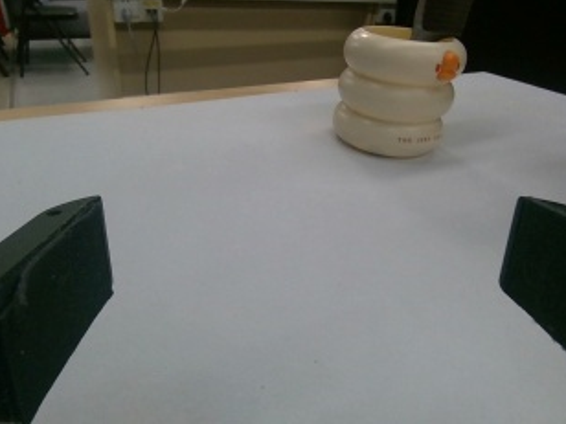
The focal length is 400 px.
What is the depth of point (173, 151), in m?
0.342
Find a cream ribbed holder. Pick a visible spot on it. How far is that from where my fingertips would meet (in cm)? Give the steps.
Where the fingertips would meet: pixel (298, 211), depth ~ 11.2 cm
Cream ribbed holder: pixel (396, 90), depth ~ 32.6 cm
Forward = object depth - fingertip depth = 32.6 - 11.2 = 21.4 cm
Right of the fingertips ~ 9.9 cm
Down from the fingertips ~ -9.5 cm
Straight-line distance = sqrt(forward**2 + right**2 + down**2) = sqrt(21.4**2 + 9.9**2 + (-9.5)**2) = 25.4 cm
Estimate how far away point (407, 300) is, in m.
0.209
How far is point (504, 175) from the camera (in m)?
0.344
